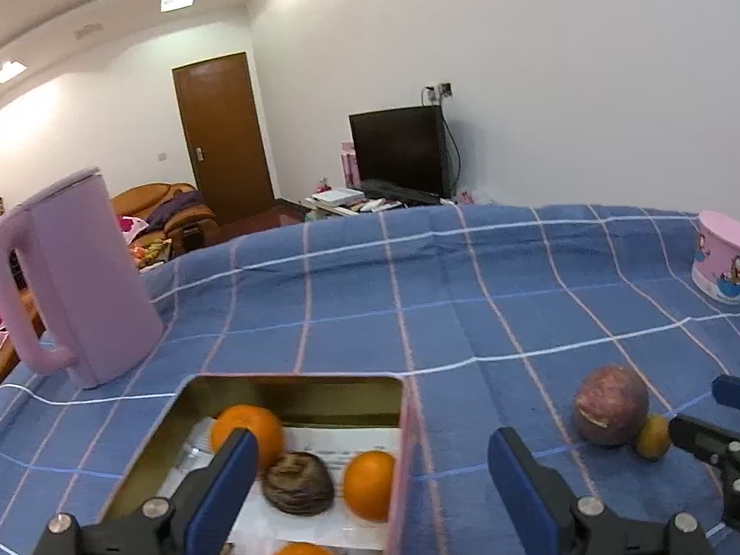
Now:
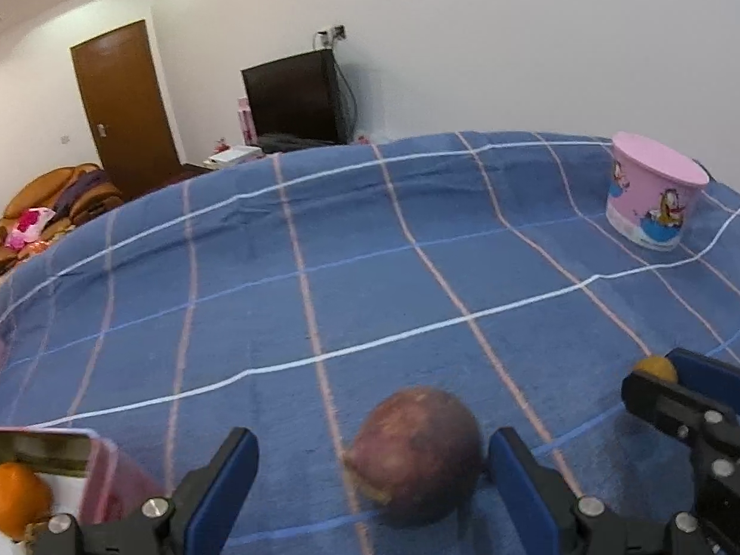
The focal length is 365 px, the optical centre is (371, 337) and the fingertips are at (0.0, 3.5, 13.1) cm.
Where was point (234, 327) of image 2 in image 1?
[448, 330]
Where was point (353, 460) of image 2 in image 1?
[582, 404]
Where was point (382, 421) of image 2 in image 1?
[602, 380]
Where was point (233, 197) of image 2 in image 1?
[428, 233]
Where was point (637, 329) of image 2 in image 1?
[717, 353]
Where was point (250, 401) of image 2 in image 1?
[482, 378]
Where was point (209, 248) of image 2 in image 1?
[406, 270]
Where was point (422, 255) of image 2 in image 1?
[572, 295]
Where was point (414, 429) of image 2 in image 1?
[623, 384]
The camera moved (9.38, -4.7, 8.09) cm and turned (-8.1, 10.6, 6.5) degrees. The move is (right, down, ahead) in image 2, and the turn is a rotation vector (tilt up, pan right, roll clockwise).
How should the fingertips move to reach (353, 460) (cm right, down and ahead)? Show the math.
Match in image 1: (582, 404)
Lens distortion: too large to triangulate
Depth: about 12.0 cm
Right of the camera: about -0.6 cm
Down from the camera: about 4.2 cm
From the fingertips = (right, down, depth) - fingertips = (-0.6, 4.2, 12.0) - (0.0, 3.5, 13.1) = (-0.6, 0.7, -1.1) cm
Would the fingertips close on that exact spot? yes
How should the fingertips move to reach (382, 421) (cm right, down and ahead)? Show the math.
Match in image 1: (602, 380)
Lens distortion: too large to triangulate
Depth: about 12.1 cm
Right of the camera = (x - centre x) * depth / focal length = (382 - 371) * 12.1 / 365 = 0.4 cm
Down from the camera = (y - centre y) * depth / focal length = (421 - 337) * 12.1 / 365 = 2.8 cm
From the fingertips = (right, down, depth) - fingertips = (0.4, 2.8, 12.1) - (0.0, 3.5, 13.1) = (0.4, -0.7, -1.0) cm
Would the fingertips close on that exact spot? yes
